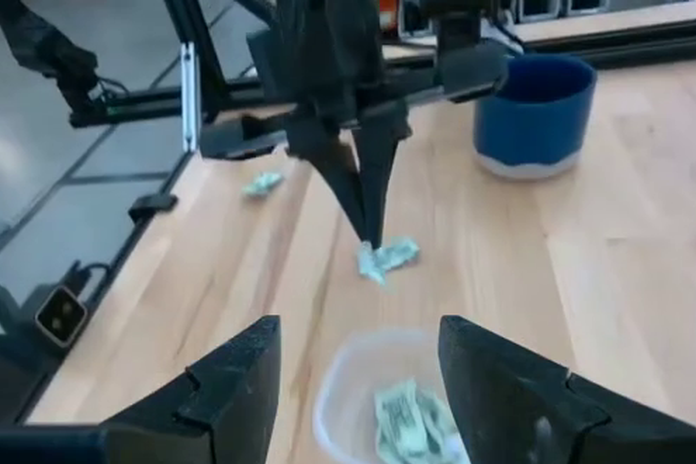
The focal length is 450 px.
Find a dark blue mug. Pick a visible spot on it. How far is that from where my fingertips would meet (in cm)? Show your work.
Where the fingertips would meet: at (358, 336), depth ≈ 10.9 cm
Dark blue mug: at (532, 117), depth ≈ 39.6 cm
Ahead = object depth - fingertip depth = 39.6 - 10.9 = 28.7 cm
Right of the fingertips ≈ 18.1 cm
Down from the fingertips ≈ -14.3 cm
Total distance = sqrt(ahead^2 + right^2 + down^2) = sqrt(28.7^2 + 18.1^2 + (-14.3)^2) = 36.8 cm
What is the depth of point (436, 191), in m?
0.466
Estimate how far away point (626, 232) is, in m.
0.376
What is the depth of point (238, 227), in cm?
49.5
